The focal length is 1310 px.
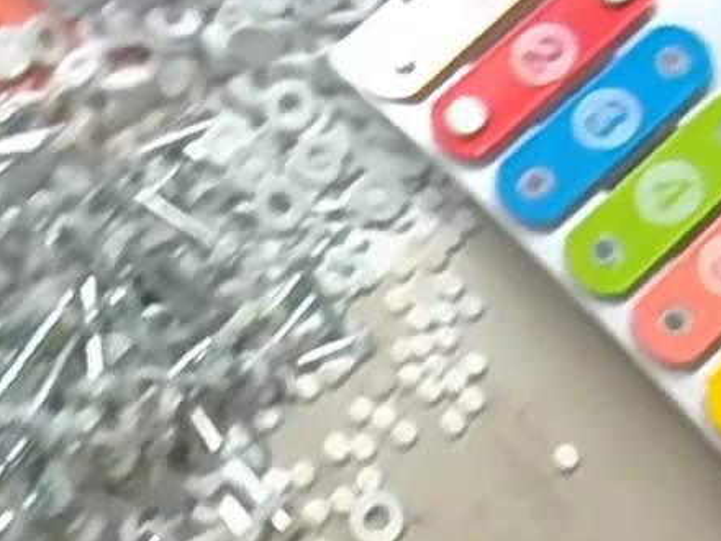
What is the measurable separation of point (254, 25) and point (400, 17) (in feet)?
0.147

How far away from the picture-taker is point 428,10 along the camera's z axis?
39.1cm

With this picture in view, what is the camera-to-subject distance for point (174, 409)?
383 millimetres

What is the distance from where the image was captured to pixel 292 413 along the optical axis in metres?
0.398

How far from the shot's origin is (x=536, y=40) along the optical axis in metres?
0.376

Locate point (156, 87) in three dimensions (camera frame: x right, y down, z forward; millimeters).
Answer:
(-62, -56, 405)

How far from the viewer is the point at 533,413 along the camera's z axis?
0.389m

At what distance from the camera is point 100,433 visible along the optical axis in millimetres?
370

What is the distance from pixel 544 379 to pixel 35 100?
0.176 metres

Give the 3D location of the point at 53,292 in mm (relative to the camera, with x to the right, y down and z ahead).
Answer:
(-84, 6, 372)

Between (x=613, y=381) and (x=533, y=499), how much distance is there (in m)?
0.042

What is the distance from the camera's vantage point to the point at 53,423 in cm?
36.3

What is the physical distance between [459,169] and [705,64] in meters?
0.077

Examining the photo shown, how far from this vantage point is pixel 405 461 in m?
0.390

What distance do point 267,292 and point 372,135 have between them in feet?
0.191

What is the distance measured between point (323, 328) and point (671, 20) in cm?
13.9

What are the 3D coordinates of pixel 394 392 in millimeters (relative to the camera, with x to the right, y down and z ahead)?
(11, 36, 395)

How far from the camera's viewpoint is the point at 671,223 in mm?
361
